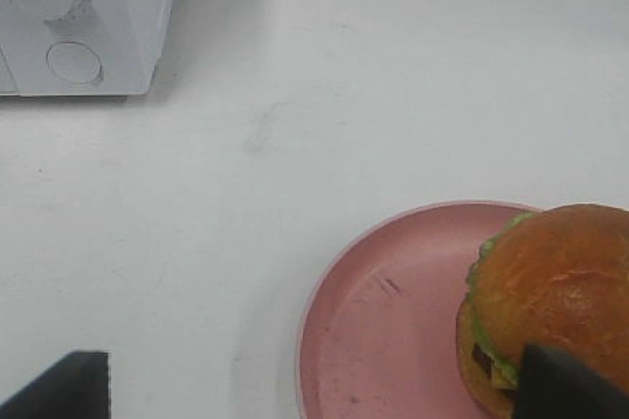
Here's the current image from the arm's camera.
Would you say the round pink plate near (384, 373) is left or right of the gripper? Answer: In the photo, the round pink plate is found to the right of the gripper.
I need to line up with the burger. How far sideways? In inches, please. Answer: Lining my fingers up with the burger takes a sideways move of 4.8in right.
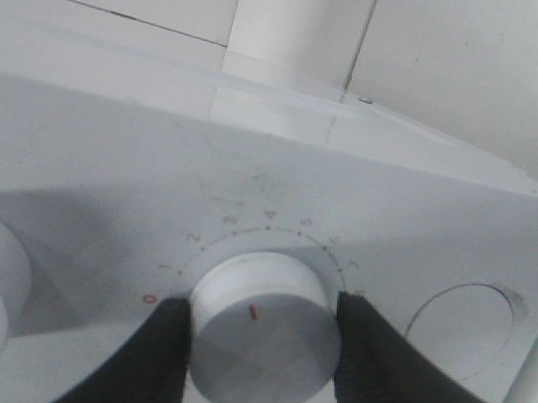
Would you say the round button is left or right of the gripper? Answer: In the photo, the round button is found to the right of the gripper.
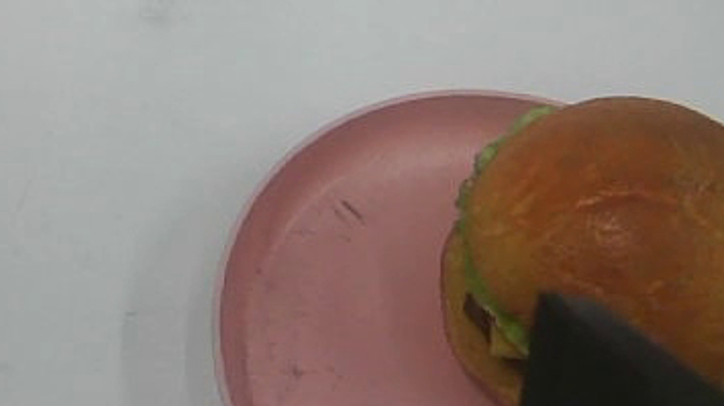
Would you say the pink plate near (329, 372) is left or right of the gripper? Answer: In the photo, the pink plate is found to the right of the gripper.
